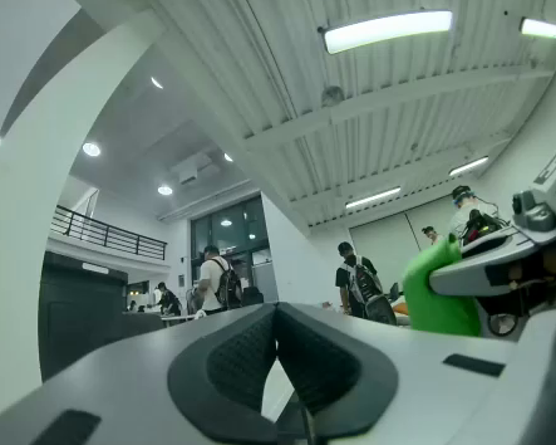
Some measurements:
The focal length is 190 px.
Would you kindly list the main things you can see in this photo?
I can see gripper parts, several people, some backpacks, ceiling lights, a balcony railing and a large window.
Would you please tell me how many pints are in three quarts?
Six pints
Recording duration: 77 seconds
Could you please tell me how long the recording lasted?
The recording lasted 77 seconds.
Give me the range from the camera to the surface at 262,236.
6.30 metres
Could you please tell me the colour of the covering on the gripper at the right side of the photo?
Bright green
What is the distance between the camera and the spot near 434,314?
0.14 metres
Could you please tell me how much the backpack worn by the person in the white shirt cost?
The photo can't tell me its price.
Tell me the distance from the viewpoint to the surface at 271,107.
1.78 metres
